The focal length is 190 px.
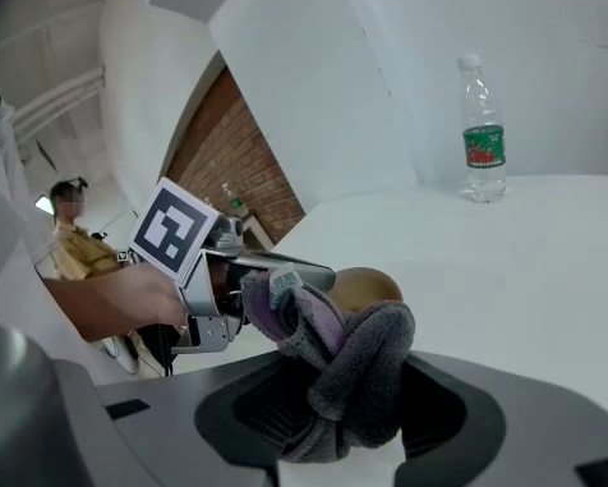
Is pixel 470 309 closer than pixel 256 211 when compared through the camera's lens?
Yes

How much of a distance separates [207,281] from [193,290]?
0.048 ft

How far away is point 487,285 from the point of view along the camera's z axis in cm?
13.5

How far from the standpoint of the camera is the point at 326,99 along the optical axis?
389mm

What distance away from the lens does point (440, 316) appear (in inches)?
5.73

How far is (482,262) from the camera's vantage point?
0.515 feet

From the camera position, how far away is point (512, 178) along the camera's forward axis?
0.223 meters

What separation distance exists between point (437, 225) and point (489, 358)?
20.7cm

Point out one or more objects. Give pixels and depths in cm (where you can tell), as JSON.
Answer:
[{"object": "clear bottle", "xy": [482, 136]}, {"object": "cloth", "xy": [362, 354], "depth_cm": 7.6}]

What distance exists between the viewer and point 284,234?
1.215 meters

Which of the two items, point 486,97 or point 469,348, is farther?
point 486,97

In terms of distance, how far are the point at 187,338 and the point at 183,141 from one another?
4.873 ft

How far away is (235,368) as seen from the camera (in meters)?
0.075

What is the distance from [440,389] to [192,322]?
20.3 centimetres

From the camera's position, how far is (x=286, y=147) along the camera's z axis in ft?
1.813

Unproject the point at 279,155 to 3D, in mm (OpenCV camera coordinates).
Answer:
(-85, -275, 591)

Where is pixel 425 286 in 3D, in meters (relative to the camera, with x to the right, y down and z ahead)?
(0.133, 0.048, 0.181)

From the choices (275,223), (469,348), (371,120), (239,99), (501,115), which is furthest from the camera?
(275,223)
